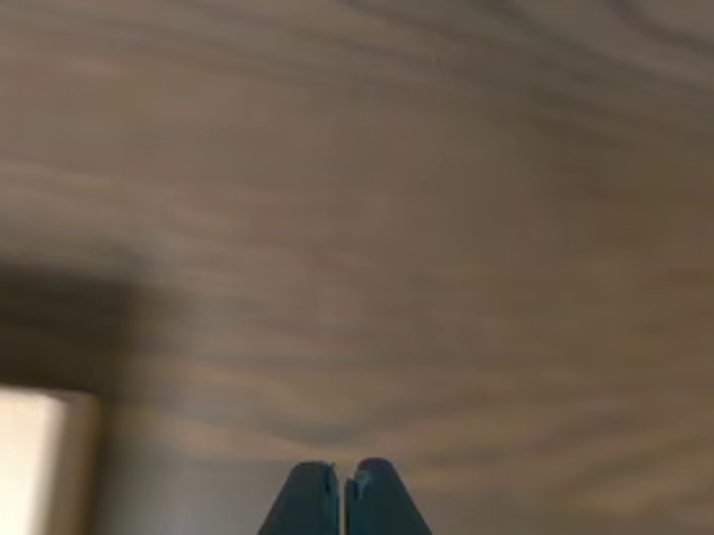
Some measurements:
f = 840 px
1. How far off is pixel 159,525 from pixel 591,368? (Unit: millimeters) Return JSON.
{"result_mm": 223}
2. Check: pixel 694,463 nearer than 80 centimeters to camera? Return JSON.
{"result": true}
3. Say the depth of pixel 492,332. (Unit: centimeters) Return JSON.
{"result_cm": 42.7}
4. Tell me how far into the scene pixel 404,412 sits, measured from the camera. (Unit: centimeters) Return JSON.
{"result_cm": 41.4}
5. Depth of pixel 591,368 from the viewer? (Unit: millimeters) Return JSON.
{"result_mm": 430}
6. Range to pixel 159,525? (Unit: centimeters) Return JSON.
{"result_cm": 39.0}
